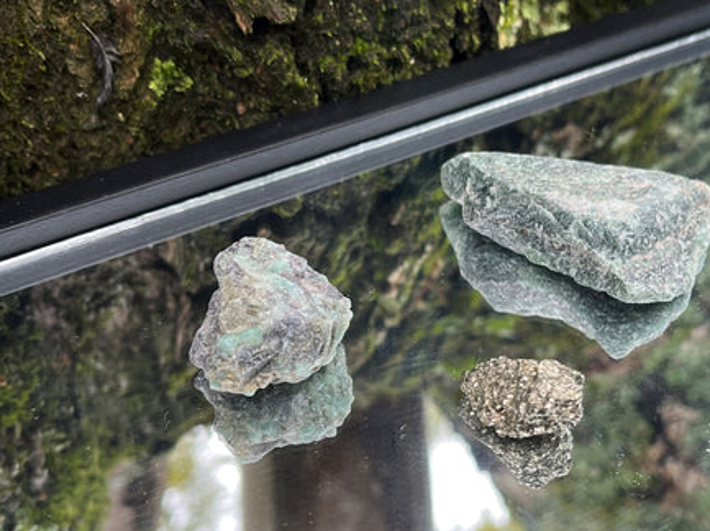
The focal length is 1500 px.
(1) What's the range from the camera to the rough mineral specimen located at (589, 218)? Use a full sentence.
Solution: The camera sees the rough mineral specimen located at (589, 218) at a depth of 34.4 cm.
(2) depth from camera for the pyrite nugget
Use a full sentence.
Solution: The pyrite nugget is at a depth of 31.7 cm.
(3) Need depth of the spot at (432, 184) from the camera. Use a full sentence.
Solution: The image puts the spot at (432, 184) at a depth of 39.0 cm.
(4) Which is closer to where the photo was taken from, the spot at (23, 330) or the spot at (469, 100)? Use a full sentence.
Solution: Comparing the spot at (23, 330) with the spot at (469, 100), the nearer to the camera is the spot at (23, 330).
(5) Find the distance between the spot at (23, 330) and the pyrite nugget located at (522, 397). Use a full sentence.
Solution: The Euclidean distance from the spot at (23, 330) to the pyrite nugget located at (522, 397) measures 11.9 cm.
